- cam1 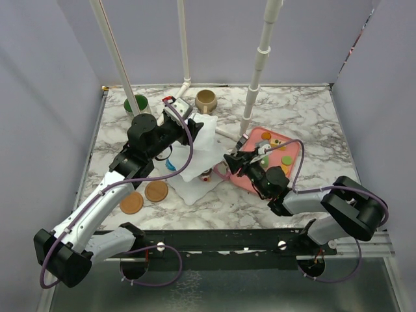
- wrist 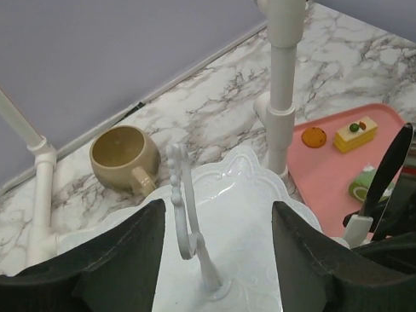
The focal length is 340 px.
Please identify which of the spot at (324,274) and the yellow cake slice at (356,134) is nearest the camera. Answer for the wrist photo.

The spot at (324,274)

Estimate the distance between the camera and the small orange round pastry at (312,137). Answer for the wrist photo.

About 55.9cm

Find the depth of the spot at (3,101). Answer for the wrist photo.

About 51.7cm

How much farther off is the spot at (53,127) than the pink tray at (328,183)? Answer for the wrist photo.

About 11.5cm

